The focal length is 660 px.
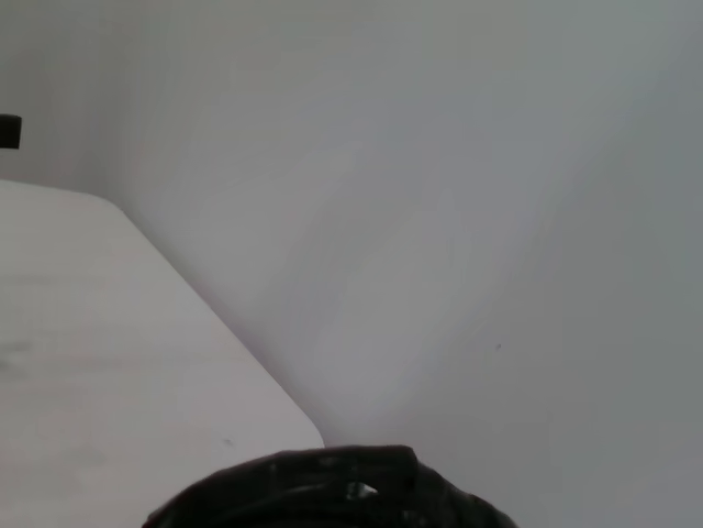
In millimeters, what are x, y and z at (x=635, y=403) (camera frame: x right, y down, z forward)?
(170, 85, 413)

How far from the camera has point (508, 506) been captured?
464mm

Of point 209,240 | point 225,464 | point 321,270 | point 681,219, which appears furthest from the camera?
point 209,240

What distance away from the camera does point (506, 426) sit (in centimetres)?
46.8

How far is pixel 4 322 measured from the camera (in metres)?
0.50

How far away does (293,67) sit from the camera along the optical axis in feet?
2.11

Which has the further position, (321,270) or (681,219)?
(321,270)

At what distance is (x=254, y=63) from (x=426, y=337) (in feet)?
1.15

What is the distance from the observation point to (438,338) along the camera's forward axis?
51.0 cm

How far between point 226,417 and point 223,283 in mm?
196

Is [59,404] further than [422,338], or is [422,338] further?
[422,338]

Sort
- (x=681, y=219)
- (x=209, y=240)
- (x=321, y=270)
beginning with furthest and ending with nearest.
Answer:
(x=209, y=240)
(x=321, y=270)
(x=681, y=219)

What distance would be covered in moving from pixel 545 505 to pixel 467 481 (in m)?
0.06

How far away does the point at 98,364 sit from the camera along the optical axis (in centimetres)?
50.7

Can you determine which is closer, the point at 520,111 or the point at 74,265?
the point at 520,111

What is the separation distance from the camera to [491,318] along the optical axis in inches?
18.98

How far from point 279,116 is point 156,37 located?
262 mm

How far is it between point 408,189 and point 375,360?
14.3 centimetres

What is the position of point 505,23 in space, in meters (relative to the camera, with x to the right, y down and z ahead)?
(0.108, -0.178, 0.494)

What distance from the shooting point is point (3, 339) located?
1.582 ft

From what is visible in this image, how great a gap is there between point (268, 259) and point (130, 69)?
37.0cm

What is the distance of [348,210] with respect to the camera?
0.58 metres

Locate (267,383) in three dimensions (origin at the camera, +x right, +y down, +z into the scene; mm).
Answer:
(-83, 106, 601)
